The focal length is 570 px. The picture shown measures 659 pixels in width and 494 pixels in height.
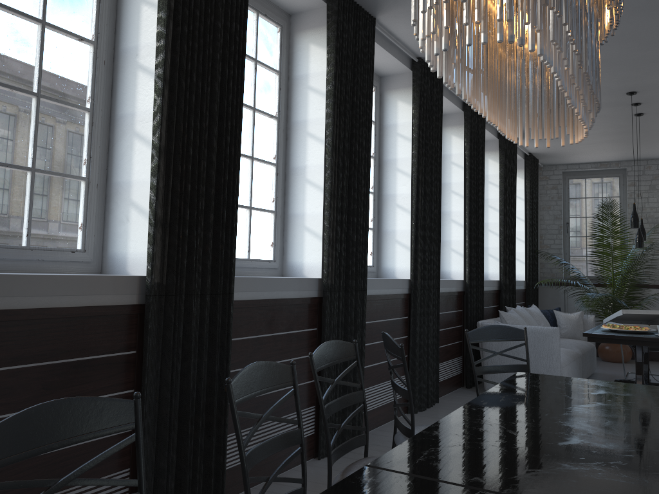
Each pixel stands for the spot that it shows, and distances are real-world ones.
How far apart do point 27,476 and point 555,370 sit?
16.1 ft

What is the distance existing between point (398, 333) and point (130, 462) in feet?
9.48

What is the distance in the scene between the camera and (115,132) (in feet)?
9.52

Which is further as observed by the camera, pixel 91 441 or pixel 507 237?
pixel 507 237

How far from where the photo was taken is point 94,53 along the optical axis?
285 cm

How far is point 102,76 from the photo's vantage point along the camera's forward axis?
288cm

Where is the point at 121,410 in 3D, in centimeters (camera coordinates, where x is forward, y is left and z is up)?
(135, 49, -44)

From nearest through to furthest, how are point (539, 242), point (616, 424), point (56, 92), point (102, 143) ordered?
1. point (616, 424)
2. point (56, 92)
3. point (102, 143)
4. point (539, 242)

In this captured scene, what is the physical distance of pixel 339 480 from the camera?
88.9 inches

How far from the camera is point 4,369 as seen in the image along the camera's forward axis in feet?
6.93

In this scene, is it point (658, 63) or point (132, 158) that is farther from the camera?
point (658, 63)

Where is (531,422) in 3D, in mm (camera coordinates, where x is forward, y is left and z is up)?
(2164, -766, -755)

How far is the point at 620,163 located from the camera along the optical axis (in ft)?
32.3

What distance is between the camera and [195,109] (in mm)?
2881

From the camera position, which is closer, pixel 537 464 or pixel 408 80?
pixel 537 464

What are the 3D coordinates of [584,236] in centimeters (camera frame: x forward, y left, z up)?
(1008, -450, -22)

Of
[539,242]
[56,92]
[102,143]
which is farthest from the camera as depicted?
[539,242]

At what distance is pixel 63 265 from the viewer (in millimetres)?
2686

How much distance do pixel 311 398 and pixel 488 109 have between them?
108 inches

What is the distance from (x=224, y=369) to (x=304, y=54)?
2406 mm

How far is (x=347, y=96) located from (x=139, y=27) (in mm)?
1713

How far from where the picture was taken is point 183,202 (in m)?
2.78

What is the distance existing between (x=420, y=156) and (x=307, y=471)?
3.01 metres
